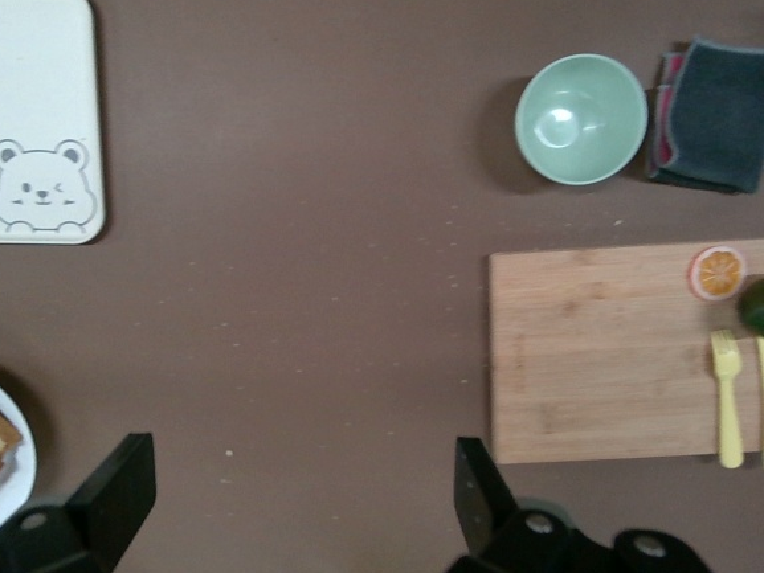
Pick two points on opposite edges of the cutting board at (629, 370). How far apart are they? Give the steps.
Real size ~ 23.6 cm
Edge pixels: (624, 248), (633, 457)
Apparent size = sqrt((633 - 624)**2 + (457 - 248)**2) = 209 px
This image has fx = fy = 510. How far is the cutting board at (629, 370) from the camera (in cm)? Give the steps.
Depth = focal length * real size / apparent size = 510 * 23.6 / 209 = 57.6 cm
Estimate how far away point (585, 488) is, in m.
0.588
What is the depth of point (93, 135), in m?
0.544
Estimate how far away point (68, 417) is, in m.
0.598
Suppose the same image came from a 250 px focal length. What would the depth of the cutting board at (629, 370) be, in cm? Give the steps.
Depth = focal length * real size / apparent size = 250 * 23.6 / 209 = 28.2 cm
